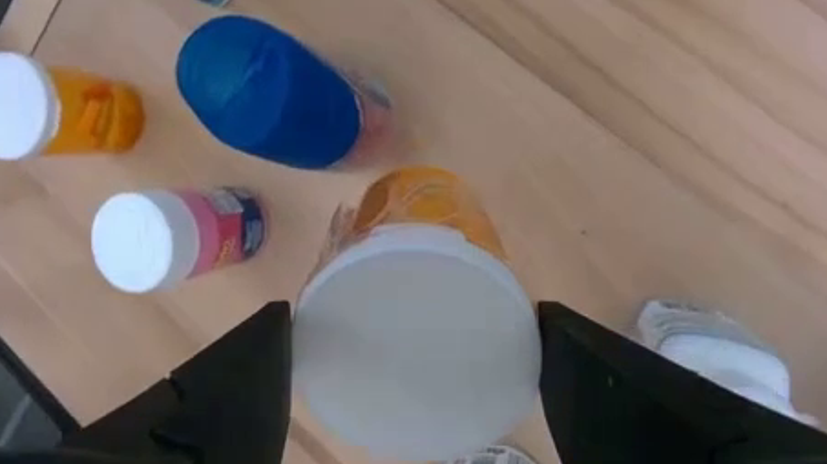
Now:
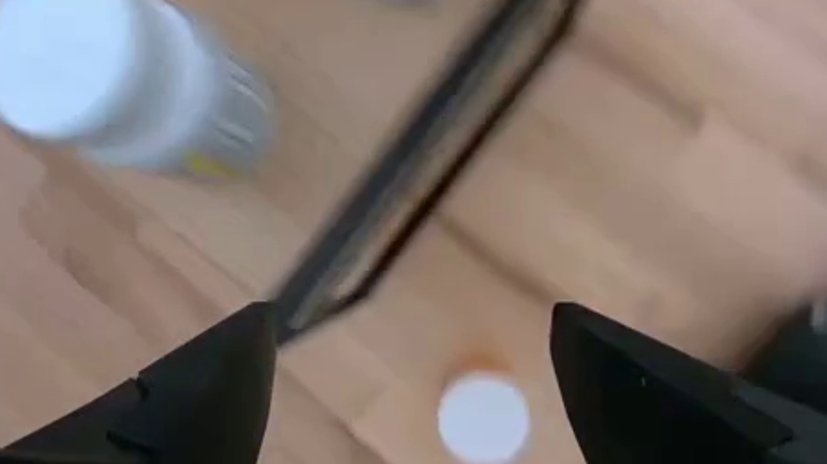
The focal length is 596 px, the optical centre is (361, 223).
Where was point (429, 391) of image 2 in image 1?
out of view
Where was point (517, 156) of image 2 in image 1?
hidden
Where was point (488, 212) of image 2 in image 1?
hidden
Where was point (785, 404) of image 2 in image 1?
on the gripper
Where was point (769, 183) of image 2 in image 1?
out of view
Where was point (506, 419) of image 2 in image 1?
out of view
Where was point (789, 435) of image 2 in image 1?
on the gripper
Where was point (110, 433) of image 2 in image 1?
on the gripper
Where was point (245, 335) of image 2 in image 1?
on the gripper
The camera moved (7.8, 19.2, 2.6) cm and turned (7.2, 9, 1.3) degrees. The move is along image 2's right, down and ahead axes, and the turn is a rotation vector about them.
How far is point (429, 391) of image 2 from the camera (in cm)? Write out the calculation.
In image 1: out of view, so can't triangulate
Depth by eye ≈ 35.9 cm
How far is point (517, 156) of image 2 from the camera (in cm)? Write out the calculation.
In image 1: hidden, so can't triangulate
Depth by eye ≈ 35.5 cm
